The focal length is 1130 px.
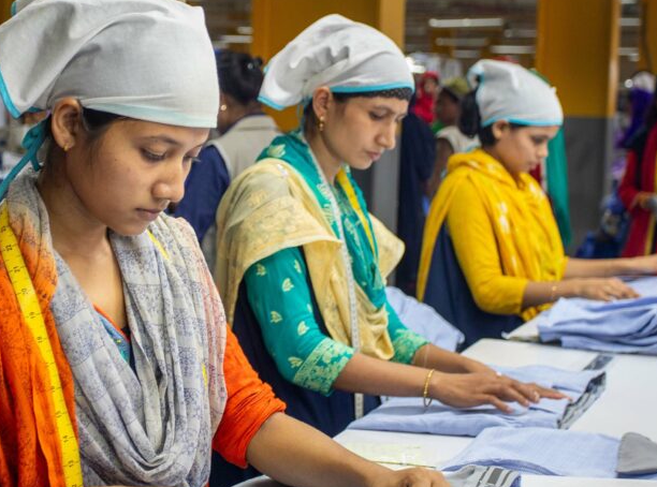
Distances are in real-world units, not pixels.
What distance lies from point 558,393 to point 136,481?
113 centimetres

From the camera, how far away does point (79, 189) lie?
1.44 m

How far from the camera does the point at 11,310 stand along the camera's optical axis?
131cm

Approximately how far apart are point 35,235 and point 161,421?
0.93 feet

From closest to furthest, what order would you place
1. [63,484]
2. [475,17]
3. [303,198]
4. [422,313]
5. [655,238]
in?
[63,484] → [303,198] → [422,313] → [655,238] → [475,17]

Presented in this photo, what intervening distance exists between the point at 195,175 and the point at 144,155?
2270 mm

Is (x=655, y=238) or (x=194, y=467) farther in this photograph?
(x=655, y=238)

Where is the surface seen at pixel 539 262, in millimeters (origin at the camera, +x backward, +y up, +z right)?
(-3589, -60, 671)

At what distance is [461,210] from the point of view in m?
3.42

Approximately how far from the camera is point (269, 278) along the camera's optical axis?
7.44ft

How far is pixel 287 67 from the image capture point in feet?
8.35

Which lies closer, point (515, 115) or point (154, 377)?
point (154, 377)

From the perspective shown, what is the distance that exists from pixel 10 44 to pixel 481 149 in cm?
246

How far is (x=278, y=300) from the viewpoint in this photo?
2.25 metres

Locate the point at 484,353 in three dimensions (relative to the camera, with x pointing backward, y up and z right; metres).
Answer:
(-2.81, -0.27, 0.39)

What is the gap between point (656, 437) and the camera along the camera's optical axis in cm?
207

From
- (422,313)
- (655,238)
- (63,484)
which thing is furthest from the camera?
(655,238)

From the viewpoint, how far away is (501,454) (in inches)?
72.2

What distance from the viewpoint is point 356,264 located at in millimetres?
2513

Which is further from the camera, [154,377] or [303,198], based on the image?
[303,198]

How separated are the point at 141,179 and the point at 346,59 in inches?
46.1

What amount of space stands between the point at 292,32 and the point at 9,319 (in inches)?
164

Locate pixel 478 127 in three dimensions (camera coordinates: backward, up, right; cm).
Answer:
(-366, 38, 49)
